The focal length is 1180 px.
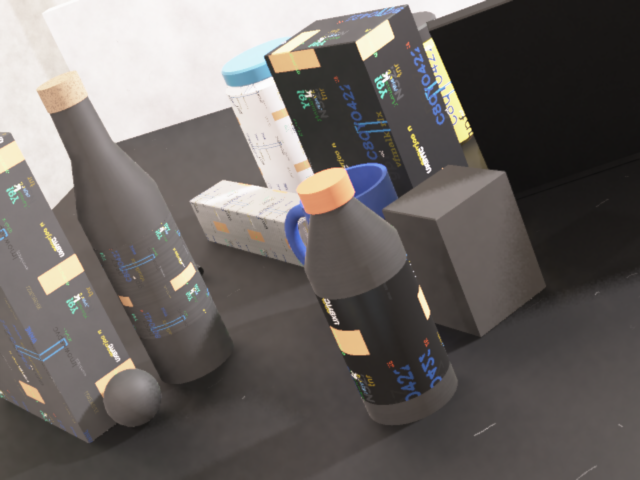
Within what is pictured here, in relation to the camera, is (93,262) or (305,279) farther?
(93,262)

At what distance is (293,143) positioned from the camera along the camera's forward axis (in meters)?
1.024

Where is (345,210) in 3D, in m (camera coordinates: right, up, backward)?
(0.014, 0.016, -0.660)

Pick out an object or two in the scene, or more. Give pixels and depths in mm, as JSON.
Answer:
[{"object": "box", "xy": [366, 96], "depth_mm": 872}]

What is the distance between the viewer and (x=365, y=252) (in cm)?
65.6

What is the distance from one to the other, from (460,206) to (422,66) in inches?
8.14

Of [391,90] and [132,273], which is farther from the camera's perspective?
[391,90]

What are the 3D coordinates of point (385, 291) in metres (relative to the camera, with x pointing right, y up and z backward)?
(0.037, -0.029, -0.663)

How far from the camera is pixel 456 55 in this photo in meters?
0.767

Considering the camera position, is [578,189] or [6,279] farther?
[578,189]

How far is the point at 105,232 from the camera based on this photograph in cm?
80.8

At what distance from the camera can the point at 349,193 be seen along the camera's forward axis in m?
0.660

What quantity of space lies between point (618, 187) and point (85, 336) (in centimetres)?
39.8

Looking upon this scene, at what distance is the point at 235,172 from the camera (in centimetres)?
124.5

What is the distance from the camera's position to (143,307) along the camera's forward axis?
2.725 feet

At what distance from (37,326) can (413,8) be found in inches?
28.69

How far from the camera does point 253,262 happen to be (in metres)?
1.006

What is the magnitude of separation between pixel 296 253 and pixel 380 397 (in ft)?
0.678
